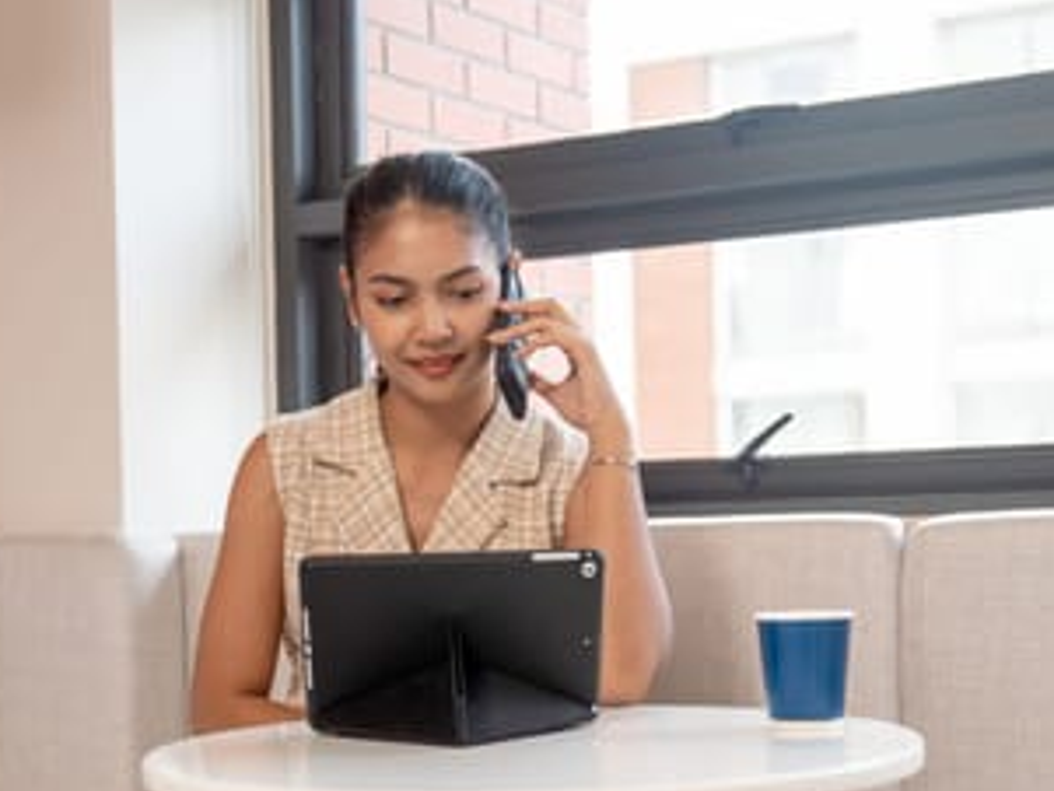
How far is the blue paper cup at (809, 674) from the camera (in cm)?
159.2
